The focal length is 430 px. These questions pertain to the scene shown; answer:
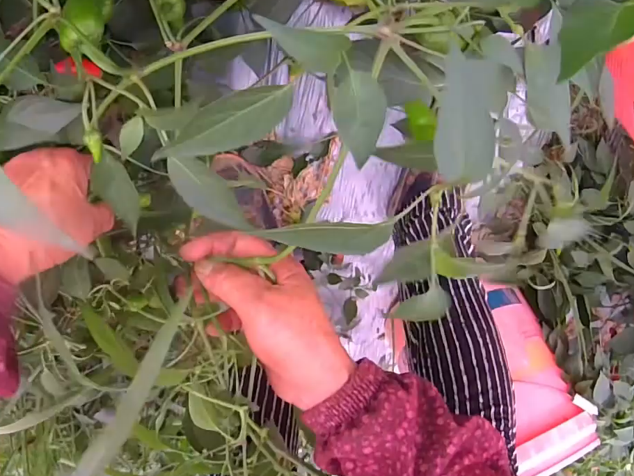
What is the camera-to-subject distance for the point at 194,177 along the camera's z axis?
18.9cm

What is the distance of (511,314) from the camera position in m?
0.633

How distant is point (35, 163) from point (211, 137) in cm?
16.3

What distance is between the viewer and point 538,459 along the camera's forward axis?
1.535ft

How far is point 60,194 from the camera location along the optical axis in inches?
8.95

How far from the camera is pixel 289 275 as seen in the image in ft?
0.861

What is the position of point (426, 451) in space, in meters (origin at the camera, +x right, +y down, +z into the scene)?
(0.070, 0.121, 0.227)

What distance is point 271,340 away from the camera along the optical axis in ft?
0.782

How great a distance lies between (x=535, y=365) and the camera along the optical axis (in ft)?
1.841

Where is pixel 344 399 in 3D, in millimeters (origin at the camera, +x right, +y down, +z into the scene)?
(19, 92, 238)

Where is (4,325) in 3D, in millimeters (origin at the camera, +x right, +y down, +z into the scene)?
(-177, 47, 194)

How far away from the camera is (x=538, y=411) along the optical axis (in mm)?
535

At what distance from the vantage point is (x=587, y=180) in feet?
2.054
